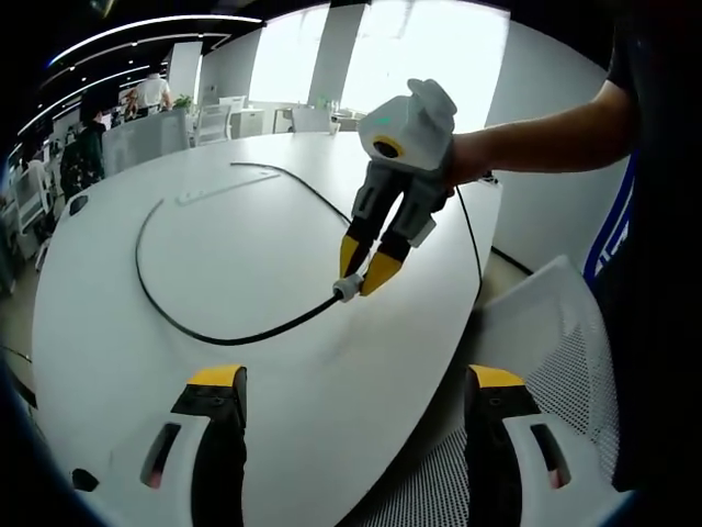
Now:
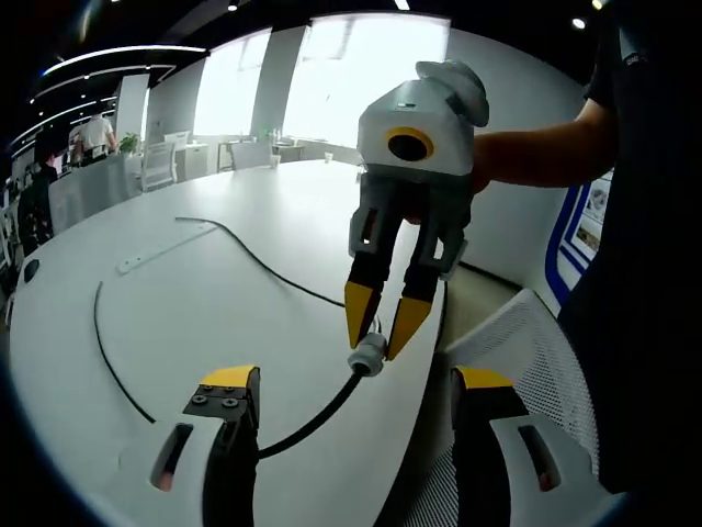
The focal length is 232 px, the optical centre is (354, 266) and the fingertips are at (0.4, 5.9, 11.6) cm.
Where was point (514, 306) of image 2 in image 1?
[551, 271]
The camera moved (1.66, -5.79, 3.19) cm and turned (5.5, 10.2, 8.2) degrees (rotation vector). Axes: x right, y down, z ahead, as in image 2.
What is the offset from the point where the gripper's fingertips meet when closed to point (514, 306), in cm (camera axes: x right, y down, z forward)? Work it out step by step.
Same point in image 1: (551, 271)
Lens distortion: too large to triangulate
Estimated depth ≈ 25.6 cm
Right of the camera ≈ 21.6 cm
Down from the camera ≈ 5.5 cm
From the fingertips = (right, down, depth) - fingertips = (21.6, 5.5, 25.6) - (0.4, 5.9, 11.6) = (21.2, -0.4, 14.0) cm
Between the fingers? no
